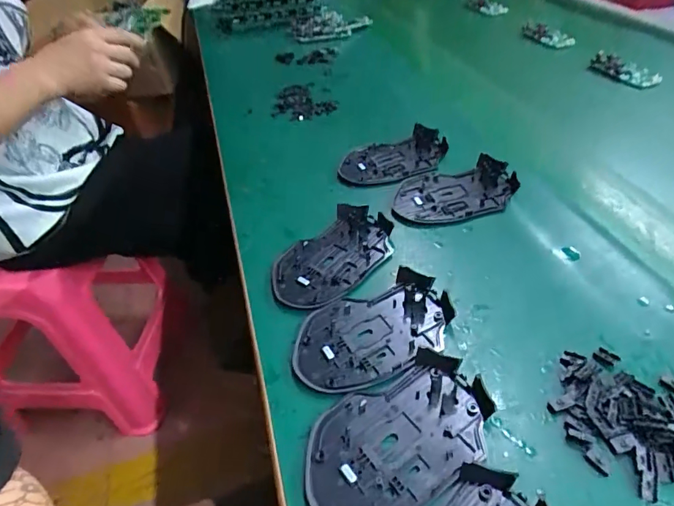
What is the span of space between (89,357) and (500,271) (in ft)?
2.81

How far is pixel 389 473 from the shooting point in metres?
0.25

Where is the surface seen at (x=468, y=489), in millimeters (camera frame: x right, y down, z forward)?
(70, 126, 236)

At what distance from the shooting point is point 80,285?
0.83 meters

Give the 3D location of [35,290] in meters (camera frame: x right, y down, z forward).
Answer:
(-0.536, 0.067, 0.789)

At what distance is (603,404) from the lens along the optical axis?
258 millimetres

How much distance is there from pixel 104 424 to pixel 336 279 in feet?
3.16

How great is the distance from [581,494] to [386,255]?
0.20m

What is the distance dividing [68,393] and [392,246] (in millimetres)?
908

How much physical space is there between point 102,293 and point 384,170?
3.484ft

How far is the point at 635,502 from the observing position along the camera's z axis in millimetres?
227

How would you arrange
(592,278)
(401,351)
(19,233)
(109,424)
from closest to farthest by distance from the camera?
(401,351) → (592,278) → (19,233) → (109,424)

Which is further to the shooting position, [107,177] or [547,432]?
[107,177]

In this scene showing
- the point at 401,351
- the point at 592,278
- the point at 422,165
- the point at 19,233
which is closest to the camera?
the point at 401,351

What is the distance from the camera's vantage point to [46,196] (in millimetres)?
688

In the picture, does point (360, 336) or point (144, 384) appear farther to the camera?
point (144, 384)

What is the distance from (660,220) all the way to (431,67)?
2.316 ft

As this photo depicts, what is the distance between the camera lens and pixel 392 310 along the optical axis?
333 millimetres

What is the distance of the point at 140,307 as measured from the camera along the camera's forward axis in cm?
121.1

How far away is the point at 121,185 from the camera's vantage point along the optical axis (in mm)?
1213

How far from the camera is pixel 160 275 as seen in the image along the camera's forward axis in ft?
3.90

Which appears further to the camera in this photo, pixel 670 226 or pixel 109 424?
pixel 109 424

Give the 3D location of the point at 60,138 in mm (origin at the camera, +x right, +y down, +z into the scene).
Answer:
(-468, -194, 752)
